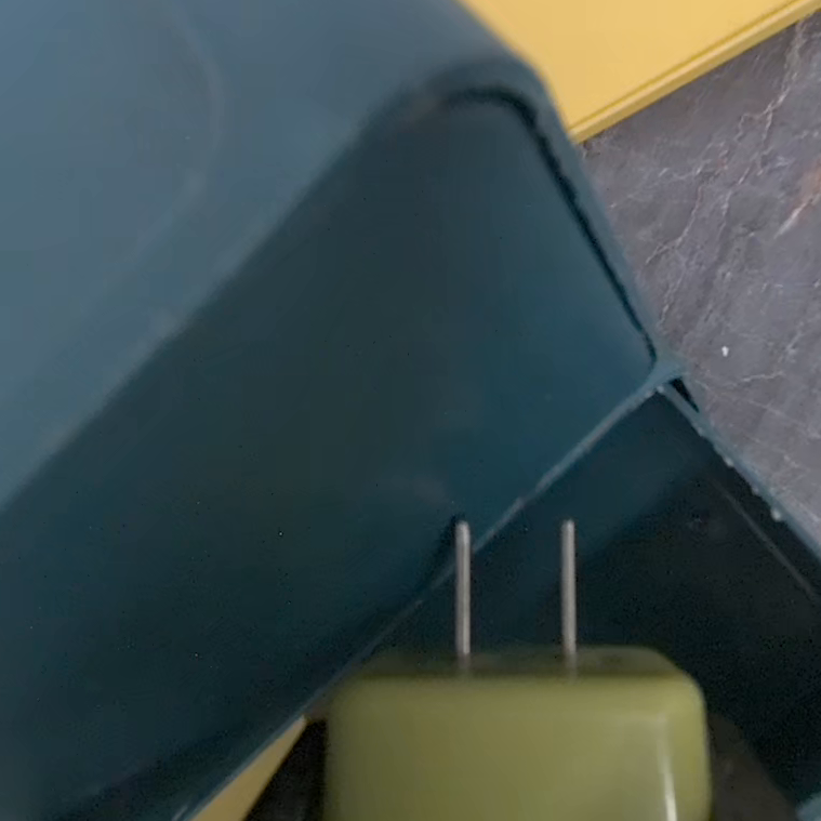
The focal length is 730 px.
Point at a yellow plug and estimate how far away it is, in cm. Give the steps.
Location: (514, 762)
Edges: (326, 752), (710, 752)
Span in pixels = 710 - 326 = 384 px
Actual span ≈ 4.0 cm
Depth = focal length * actual span / span in pixels = 730 * 4.0 / 384 = 7.6 cm
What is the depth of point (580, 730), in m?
0.075
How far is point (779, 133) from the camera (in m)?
0.265
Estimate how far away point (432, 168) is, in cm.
4.5
